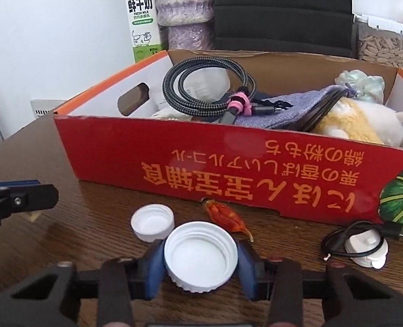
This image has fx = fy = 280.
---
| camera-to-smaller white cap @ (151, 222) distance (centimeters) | 19 |
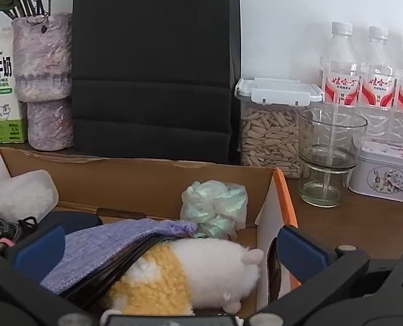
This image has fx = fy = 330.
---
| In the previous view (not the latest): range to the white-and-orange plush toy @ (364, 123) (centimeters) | 20 |
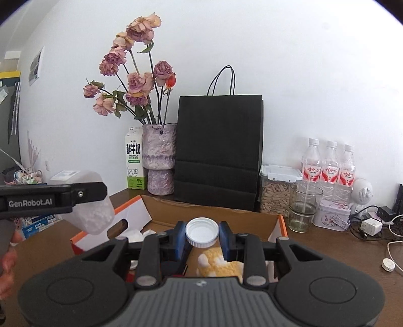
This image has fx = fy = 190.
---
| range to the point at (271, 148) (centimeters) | 56 |
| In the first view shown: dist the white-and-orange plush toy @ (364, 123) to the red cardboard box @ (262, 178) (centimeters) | 11 |
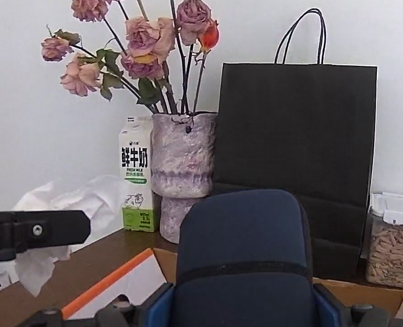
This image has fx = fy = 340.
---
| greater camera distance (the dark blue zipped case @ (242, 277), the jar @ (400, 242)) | jar |
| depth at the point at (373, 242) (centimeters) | 44 |
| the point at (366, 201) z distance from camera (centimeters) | 43 |
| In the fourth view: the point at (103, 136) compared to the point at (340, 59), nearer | point at (340, 59) |
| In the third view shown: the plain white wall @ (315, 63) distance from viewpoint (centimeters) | 43 |
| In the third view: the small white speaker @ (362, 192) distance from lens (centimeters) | 41 |
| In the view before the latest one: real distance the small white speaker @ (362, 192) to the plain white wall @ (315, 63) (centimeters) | 43 |
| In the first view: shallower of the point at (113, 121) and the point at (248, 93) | point at (113, 121) |
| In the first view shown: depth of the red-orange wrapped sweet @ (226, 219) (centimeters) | 19 |
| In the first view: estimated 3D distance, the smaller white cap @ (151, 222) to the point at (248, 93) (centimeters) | 15 |
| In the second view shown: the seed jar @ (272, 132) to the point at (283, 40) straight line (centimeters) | 17 |
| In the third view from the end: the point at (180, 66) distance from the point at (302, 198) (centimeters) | 24 |
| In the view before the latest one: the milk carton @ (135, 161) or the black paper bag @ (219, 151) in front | black paper bag |
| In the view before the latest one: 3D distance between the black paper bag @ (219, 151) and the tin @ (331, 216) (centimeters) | 36 |
